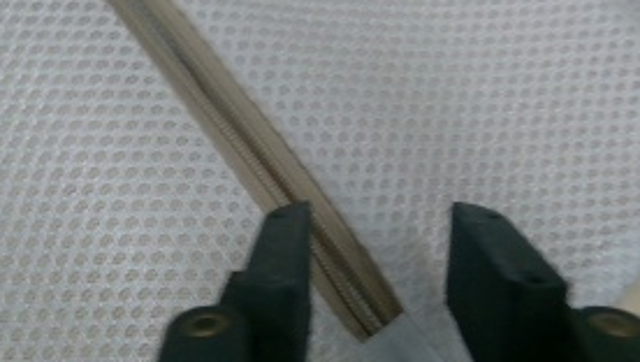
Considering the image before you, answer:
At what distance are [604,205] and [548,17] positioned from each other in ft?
0.17

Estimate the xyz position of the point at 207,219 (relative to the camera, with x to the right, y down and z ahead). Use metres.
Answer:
(-0.022, 0.008, 0.101)

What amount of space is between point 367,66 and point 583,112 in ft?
0.20

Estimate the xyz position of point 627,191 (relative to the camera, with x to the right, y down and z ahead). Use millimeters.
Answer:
(78, 3, 124)

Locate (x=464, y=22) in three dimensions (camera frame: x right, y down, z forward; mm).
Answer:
(40, -43, 138)

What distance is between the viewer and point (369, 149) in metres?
0.11

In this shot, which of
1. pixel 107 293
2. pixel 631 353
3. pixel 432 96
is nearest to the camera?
pixel 631 353

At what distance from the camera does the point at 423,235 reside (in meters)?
0.10

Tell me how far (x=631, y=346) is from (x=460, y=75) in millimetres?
81

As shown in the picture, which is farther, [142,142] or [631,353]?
[142,142]

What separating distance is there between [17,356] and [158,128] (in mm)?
51

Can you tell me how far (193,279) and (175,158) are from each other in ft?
0.08

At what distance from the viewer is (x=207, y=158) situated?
10.5 cm

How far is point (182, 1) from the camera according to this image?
12.0cm

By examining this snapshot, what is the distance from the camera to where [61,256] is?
3.87 inches

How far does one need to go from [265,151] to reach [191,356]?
5.5cm

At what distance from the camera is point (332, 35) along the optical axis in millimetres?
121

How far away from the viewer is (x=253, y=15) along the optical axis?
0.12 metres

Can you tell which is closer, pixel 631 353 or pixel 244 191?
pixel 631 353

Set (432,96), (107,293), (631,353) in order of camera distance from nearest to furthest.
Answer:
1. (631,353)
2. (107,293)
3. (432,96)

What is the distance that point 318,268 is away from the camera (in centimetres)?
9.9

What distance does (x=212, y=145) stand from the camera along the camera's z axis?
107 millimetres
